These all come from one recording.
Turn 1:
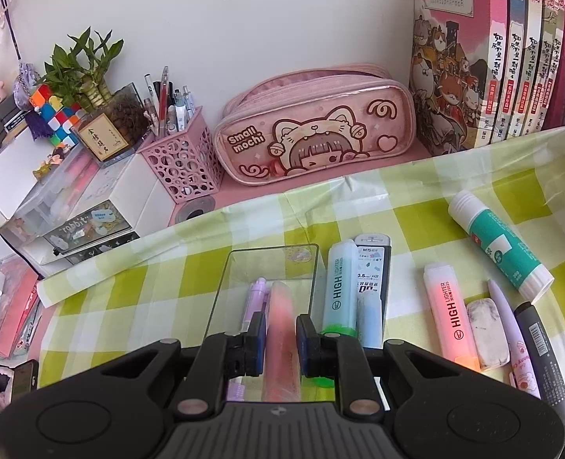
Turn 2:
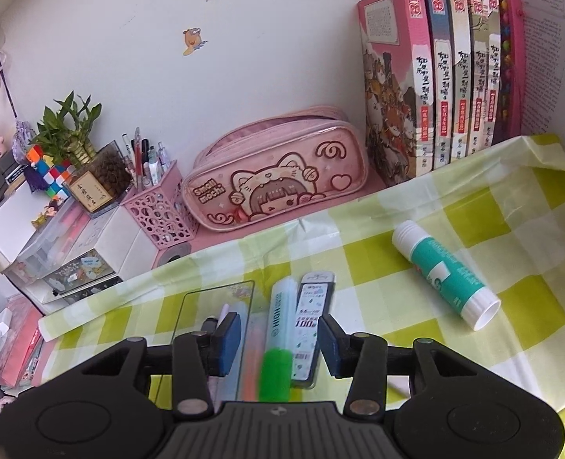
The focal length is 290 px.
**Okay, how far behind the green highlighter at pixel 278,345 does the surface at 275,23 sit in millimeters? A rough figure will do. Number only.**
88

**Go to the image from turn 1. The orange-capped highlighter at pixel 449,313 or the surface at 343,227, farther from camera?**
surface at 343,227

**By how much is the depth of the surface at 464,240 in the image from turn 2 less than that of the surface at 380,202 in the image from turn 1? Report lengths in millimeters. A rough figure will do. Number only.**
43

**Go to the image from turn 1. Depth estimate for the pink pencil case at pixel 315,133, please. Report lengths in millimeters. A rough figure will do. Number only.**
298

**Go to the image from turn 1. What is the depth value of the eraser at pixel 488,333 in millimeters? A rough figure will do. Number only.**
154

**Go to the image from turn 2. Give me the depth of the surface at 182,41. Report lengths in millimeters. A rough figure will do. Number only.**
304

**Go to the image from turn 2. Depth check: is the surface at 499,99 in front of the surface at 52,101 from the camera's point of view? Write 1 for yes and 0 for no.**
1

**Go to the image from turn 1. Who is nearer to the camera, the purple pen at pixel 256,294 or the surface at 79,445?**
surface at 79,445

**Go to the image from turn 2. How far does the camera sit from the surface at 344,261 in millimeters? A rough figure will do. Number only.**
278

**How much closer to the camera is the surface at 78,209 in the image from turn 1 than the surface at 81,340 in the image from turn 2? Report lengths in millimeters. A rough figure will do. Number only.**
45

